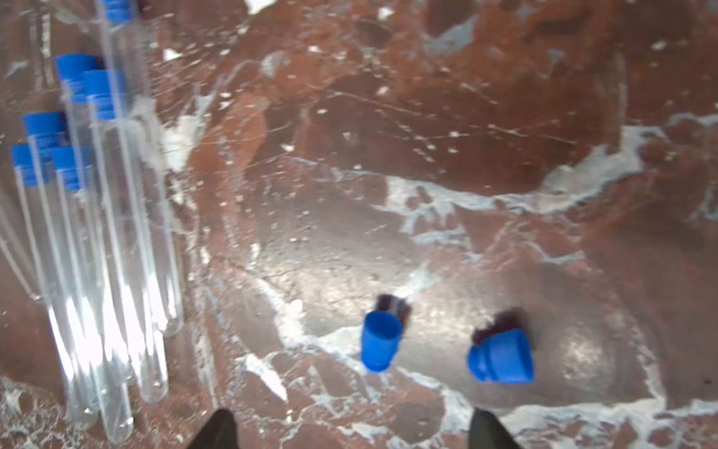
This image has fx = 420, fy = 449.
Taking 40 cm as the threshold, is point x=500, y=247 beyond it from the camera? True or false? false
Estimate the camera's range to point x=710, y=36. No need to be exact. 12 cm from the camera.
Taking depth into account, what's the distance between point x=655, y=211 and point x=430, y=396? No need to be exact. Estimated: 11 cm.
